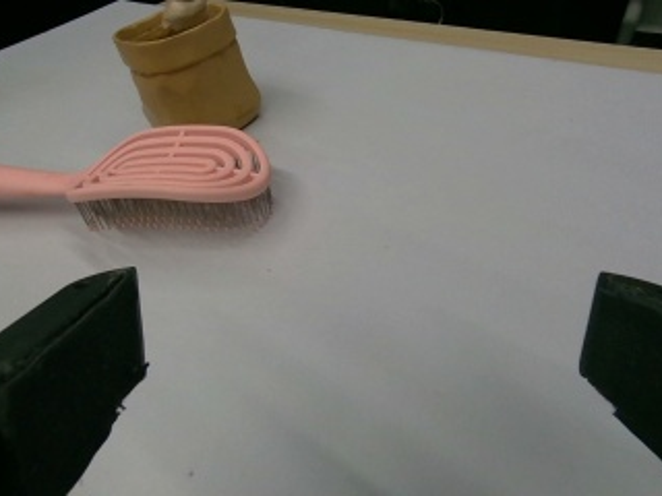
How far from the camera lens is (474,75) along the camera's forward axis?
35.2 cm

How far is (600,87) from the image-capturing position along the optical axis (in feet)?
1.033

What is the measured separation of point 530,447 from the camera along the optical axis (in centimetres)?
15.5

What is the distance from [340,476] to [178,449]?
0.205 ft

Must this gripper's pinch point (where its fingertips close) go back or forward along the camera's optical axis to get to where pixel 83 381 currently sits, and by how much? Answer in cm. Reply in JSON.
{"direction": "back", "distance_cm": 4.6}

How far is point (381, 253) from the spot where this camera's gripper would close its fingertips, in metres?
0.117

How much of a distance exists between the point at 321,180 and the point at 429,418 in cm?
15.8

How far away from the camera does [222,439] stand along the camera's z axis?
16.9cm

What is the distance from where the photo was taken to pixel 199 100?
29.7cm

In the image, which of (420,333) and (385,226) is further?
(385,226)

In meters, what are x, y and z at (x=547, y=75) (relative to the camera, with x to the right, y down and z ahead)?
(0.160, -0.128, 0.337)

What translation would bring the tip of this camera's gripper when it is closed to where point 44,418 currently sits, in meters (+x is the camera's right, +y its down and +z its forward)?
(-0.043, 0.016, -0.054)

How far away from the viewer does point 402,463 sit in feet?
0.509

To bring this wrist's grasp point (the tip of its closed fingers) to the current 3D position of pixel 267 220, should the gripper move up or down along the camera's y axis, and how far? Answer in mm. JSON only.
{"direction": "up", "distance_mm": 22}

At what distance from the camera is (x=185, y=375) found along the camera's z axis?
0.625 ft

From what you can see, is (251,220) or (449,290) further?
(251,220)

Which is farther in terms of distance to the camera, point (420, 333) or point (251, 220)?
point (251, 220)

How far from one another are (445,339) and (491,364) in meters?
0.020

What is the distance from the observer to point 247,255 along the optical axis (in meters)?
0.239

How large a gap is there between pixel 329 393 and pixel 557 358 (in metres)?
0.089

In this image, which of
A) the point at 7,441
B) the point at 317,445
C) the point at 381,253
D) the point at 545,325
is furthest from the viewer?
the point at 381,253

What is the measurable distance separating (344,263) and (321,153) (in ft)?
0.333

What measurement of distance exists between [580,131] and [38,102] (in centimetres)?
46.3

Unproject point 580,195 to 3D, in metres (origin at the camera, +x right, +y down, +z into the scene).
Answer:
(0.131, -0.028, 0.240)

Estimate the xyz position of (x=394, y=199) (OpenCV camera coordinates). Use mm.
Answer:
(36, -28, 256)

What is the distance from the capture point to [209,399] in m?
0.181

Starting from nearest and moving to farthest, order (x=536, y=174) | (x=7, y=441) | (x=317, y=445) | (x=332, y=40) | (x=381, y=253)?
1. (x=7, y=441)
2. (x=317, y=445)
3. (x=381, y=253)
4. (x=536, y=174)
5. (x=332, y=40)
